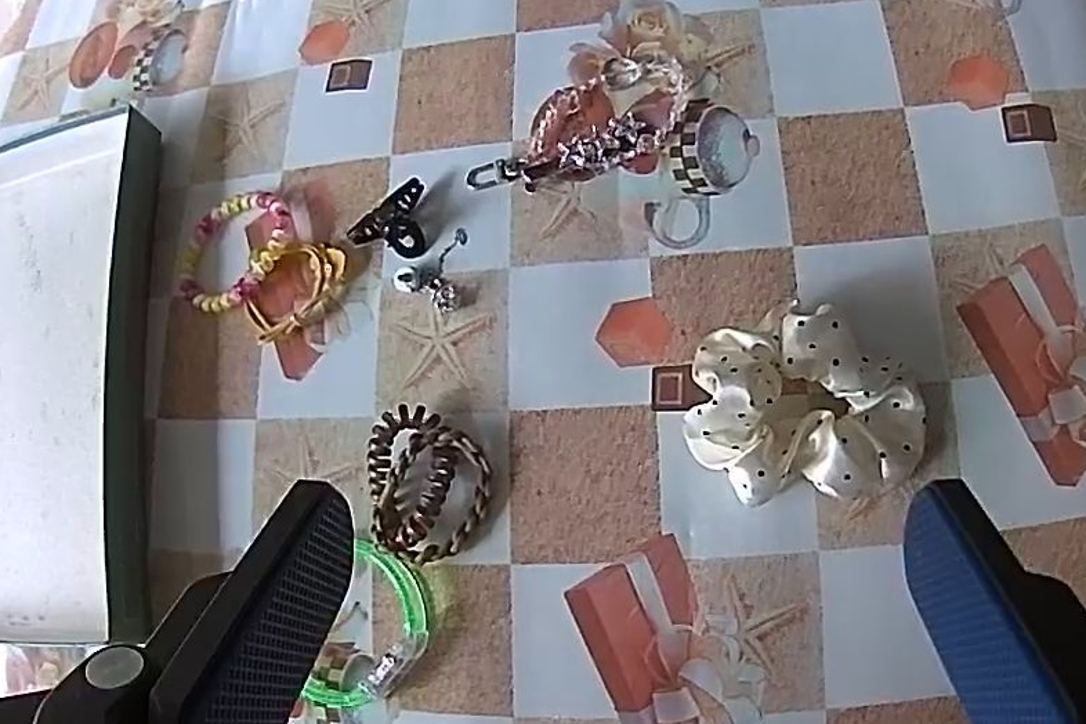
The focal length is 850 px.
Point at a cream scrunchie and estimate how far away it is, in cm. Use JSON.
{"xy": [851, 429], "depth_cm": 32.1}
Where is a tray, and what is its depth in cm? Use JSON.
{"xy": [14, 329], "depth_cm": 40.9}
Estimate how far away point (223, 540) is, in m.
0.362
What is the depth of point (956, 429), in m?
0.336
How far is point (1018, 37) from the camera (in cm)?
38.7
